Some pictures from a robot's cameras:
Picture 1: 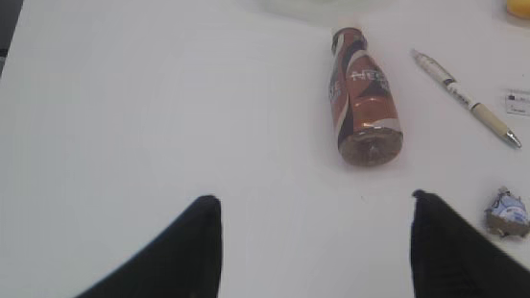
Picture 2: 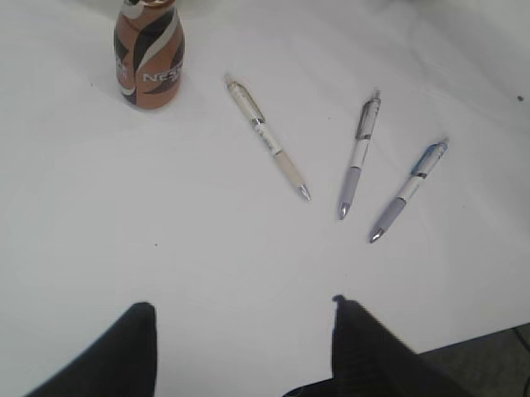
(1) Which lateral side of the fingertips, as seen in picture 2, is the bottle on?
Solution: left
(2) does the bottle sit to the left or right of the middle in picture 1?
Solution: right
